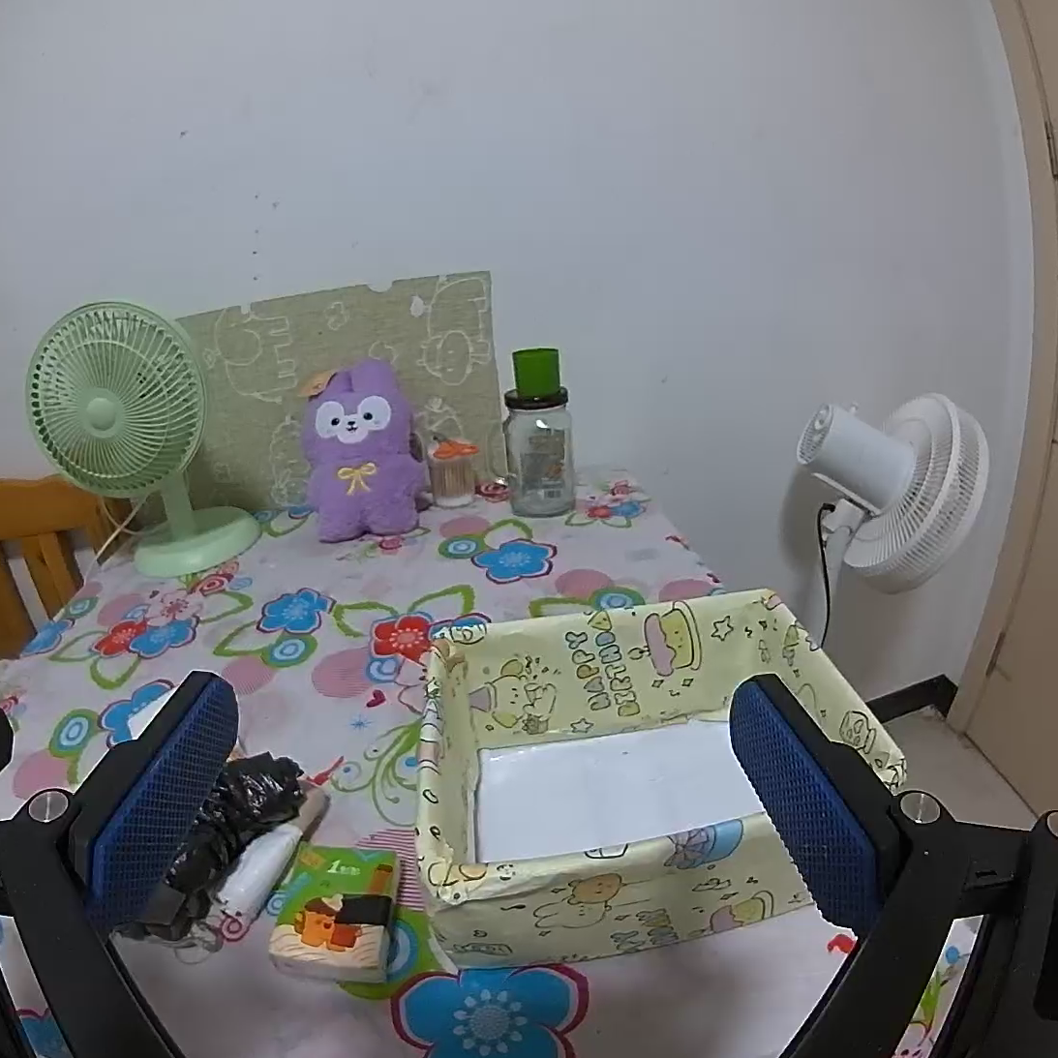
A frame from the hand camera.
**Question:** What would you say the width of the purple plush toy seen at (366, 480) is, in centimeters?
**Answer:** 12.4 centimeters

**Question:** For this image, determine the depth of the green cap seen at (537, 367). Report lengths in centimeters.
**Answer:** 63.3 centimeters

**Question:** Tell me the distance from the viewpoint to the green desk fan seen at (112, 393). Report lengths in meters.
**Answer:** 0.508 meters

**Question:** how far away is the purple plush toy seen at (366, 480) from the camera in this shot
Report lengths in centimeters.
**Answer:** 66.4 centimeters

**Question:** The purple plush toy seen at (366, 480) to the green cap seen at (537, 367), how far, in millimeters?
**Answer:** 228 millimeters

